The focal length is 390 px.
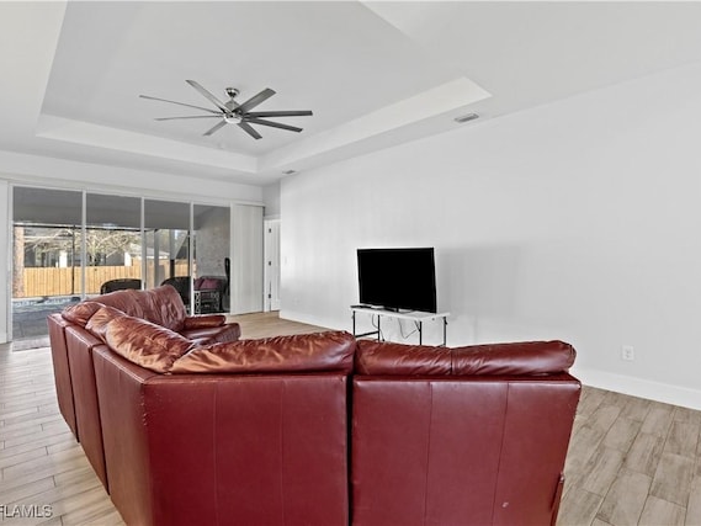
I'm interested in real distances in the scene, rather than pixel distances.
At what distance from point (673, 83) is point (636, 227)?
3.84ft

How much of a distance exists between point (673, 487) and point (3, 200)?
7.58 meters

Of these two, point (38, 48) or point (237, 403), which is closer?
point (237, 403)

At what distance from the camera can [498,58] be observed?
9.33ft

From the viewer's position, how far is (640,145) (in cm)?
320

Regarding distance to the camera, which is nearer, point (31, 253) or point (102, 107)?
point (102, 107)

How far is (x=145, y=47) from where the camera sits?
3.24 m

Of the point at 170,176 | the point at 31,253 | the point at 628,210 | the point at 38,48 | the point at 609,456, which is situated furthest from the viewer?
the point at 170,176

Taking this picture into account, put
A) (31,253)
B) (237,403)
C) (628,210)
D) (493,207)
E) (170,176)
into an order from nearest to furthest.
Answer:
(237,403) → (628,210) → (493,207) → (31,253) → (170,176)

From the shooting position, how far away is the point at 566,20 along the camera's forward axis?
7.73 feet

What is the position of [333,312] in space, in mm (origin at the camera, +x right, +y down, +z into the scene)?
(-273, 801, 6276)

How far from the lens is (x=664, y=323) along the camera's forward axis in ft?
10.2

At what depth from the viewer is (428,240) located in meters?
4.83

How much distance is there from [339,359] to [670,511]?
1.80 meters

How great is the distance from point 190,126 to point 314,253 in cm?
267

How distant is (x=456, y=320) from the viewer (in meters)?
4.52

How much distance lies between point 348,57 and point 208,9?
3.83 feet

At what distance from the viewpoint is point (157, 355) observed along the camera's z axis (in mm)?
1523

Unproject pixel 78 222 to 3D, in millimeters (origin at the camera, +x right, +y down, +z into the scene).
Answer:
(-4136, -617, 5998)

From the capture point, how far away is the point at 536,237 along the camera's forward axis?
3836 mm

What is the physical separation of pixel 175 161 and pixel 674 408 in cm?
662

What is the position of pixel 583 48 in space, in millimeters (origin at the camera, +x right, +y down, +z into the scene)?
(1652, -1519, 2693)
